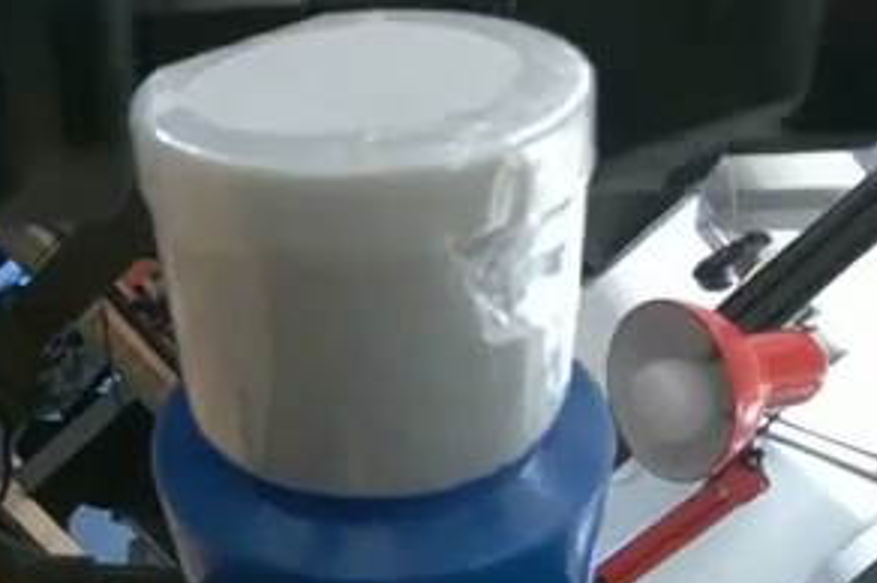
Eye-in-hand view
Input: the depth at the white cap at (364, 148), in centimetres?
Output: Around 5.1 centimetres.
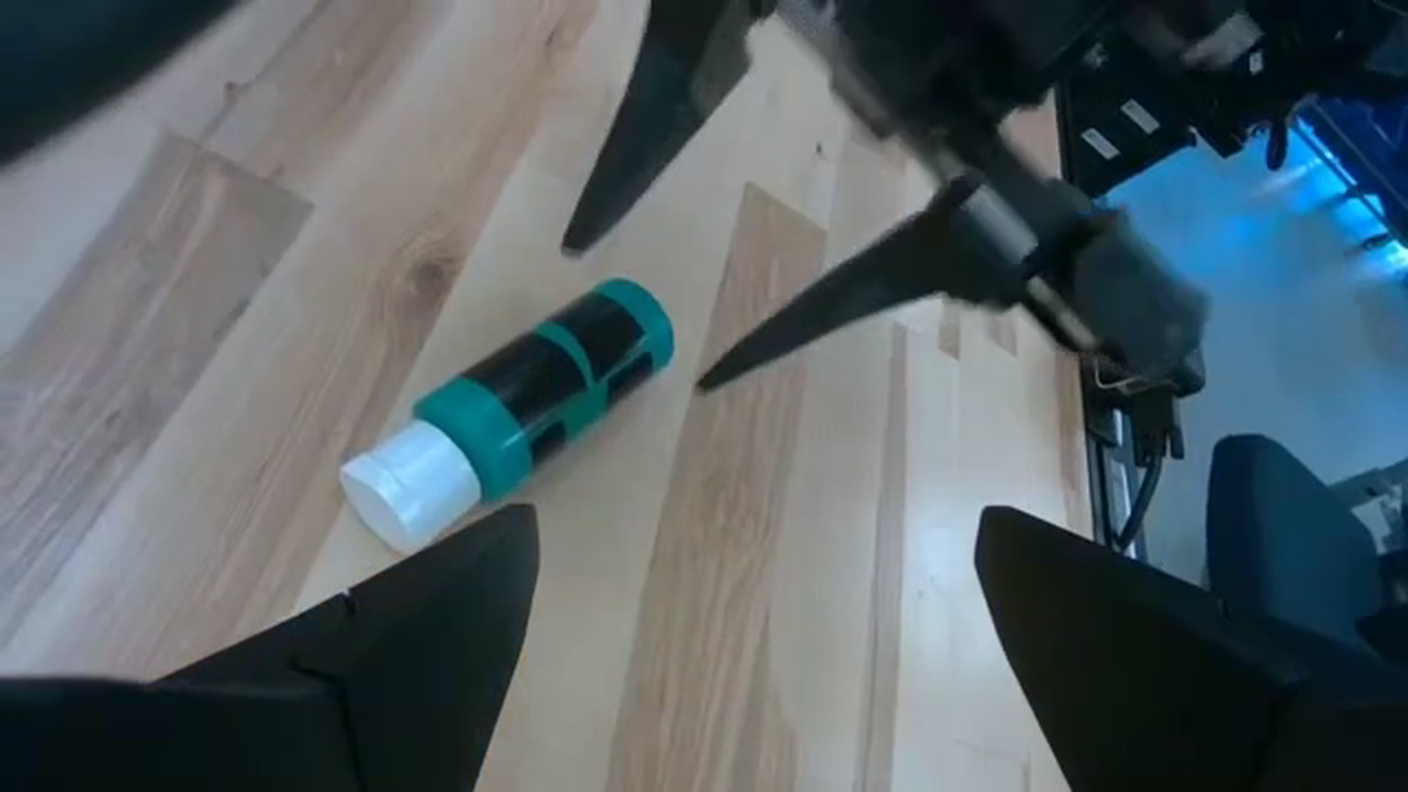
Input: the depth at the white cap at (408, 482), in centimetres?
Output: Around 16.9 centimetres.
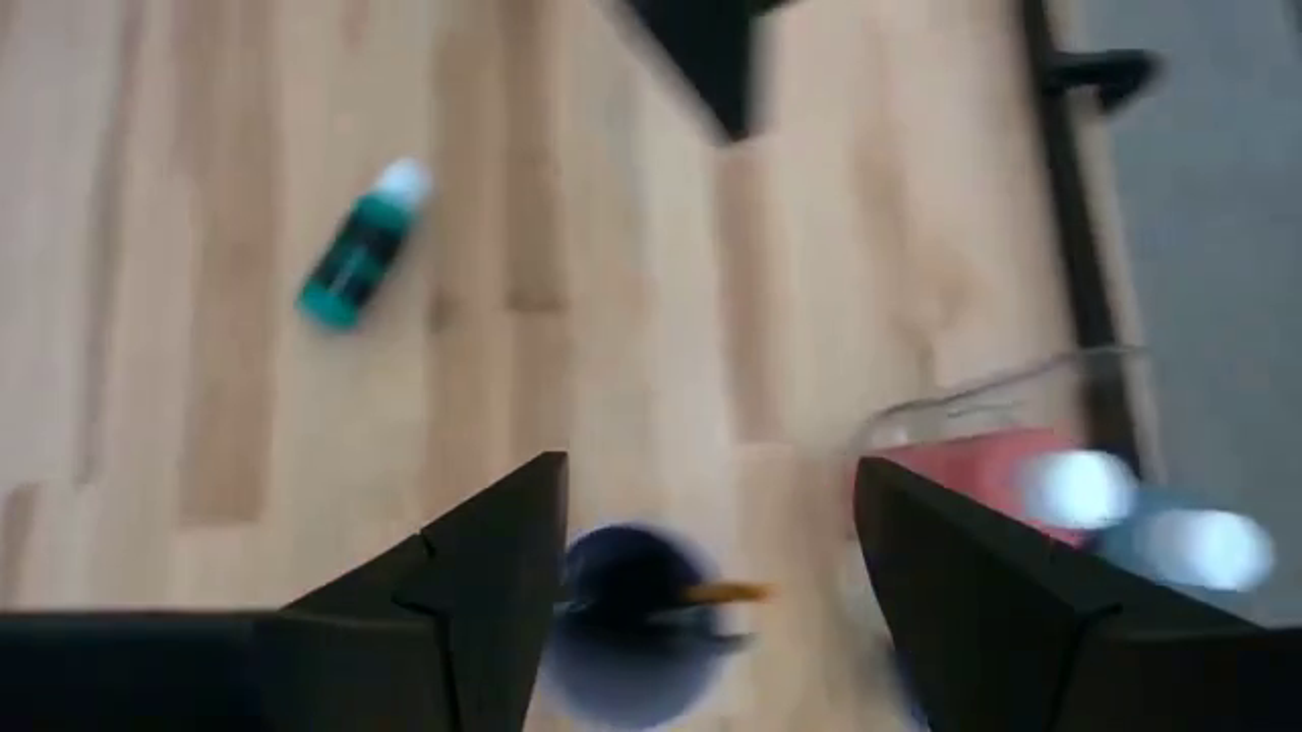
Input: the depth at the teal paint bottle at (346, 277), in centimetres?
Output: Around 36.0 centimetres.
